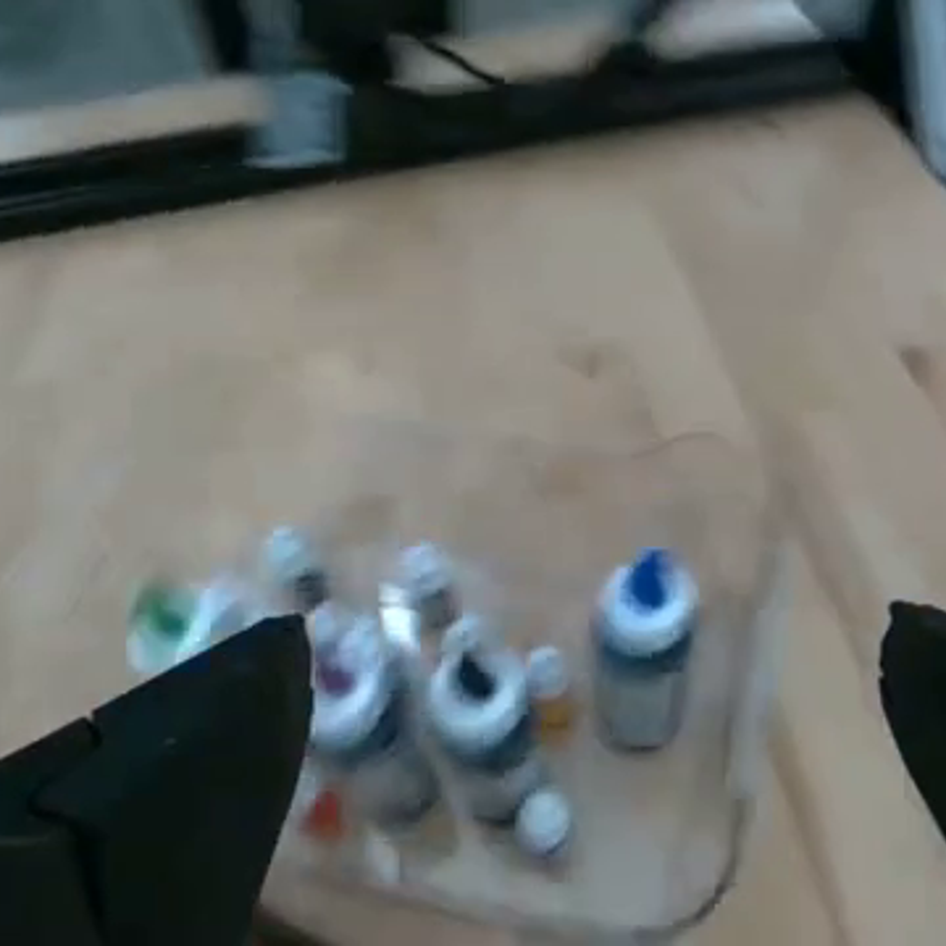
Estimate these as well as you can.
1. hey which is nearer the gripper tips, the white cap located at column 542, row 815 or the bottle located at column 647, row 600?
bottle
